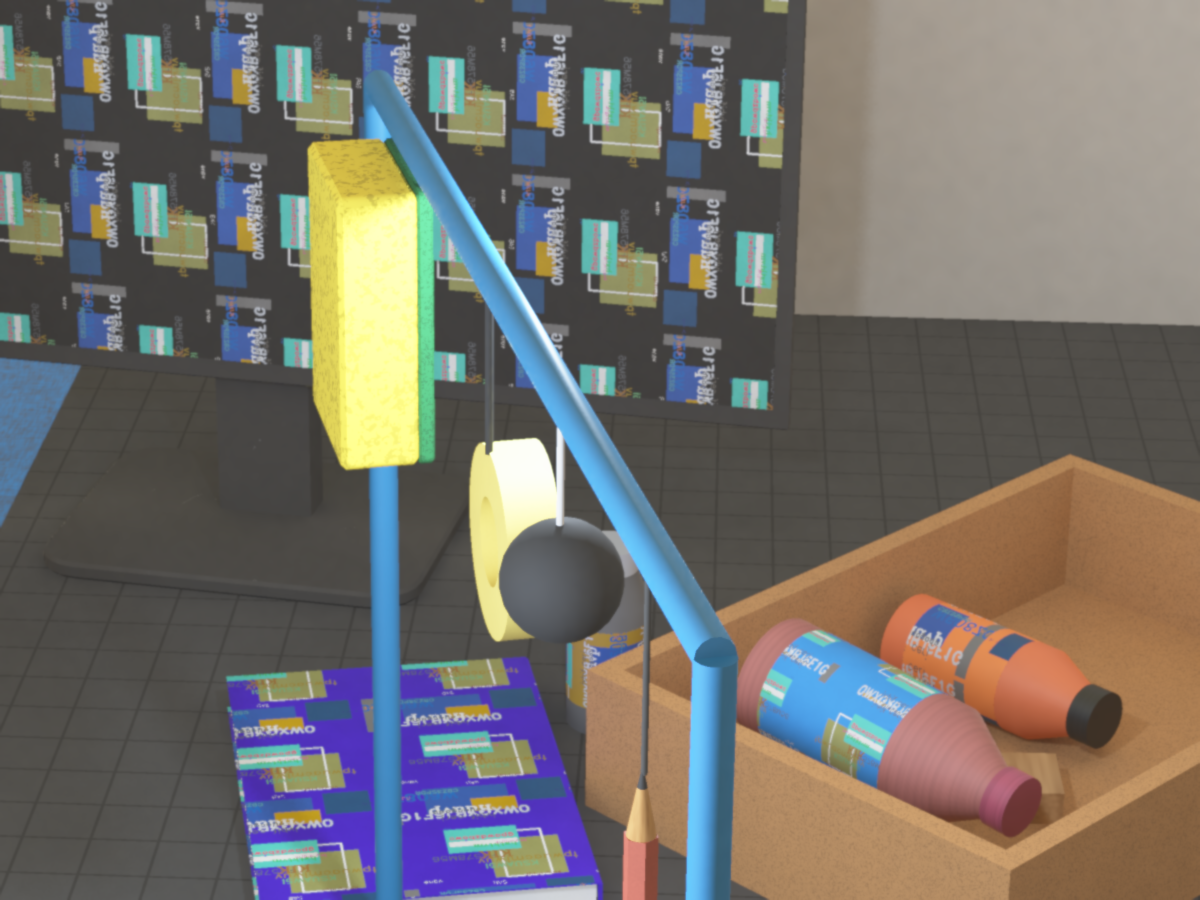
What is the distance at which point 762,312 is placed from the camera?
1.79 m

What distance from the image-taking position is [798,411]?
2.08 m

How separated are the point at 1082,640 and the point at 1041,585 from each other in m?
0.06

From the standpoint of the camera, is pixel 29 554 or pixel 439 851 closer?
pixel 439 851

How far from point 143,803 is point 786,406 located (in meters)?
0.43

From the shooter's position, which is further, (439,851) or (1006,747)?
(1006,747)

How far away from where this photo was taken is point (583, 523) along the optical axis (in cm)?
103.1

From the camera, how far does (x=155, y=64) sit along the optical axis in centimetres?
180.0

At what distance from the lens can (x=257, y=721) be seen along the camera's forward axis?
1.66 metres

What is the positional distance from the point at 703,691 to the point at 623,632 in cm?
81.4

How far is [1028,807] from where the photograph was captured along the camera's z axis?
1.51 metres

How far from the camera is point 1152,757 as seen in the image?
1.67 meters

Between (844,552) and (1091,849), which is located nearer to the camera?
(1091,849)

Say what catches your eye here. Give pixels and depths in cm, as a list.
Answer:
- monitor (209, 255): 183.9 cm
- bottle (881, 728): 152.5 cm

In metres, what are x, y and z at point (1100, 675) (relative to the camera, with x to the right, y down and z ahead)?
(0.266, 0.120, 1.748)

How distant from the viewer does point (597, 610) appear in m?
1.02

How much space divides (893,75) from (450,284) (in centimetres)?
47.5

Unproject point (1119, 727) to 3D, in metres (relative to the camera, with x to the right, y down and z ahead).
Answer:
(0.268, 0.143, 1.695)
